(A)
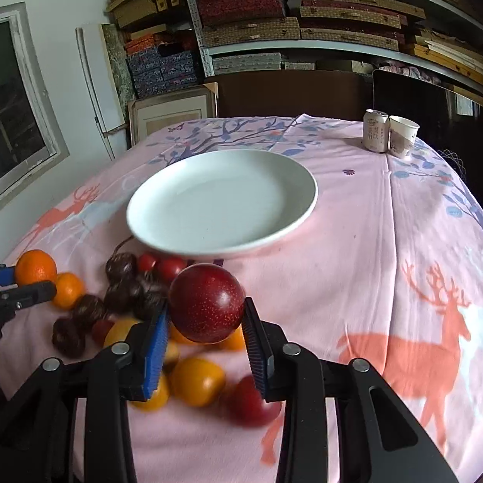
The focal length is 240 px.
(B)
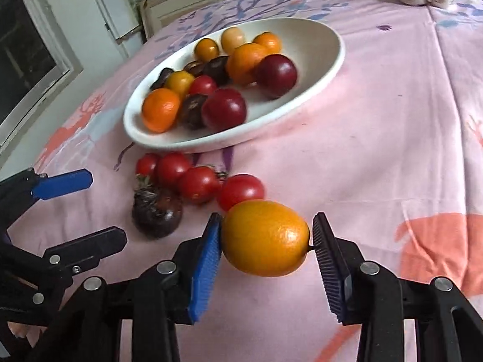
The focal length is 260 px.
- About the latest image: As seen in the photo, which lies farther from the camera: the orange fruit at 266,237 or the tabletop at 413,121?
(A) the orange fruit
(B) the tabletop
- B
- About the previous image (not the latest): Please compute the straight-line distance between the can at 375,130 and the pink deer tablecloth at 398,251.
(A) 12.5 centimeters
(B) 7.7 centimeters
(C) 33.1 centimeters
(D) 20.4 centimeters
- C
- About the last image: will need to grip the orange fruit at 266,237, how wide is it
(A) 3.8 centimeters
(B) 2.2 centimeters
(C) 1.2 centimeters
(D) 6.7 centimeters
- A
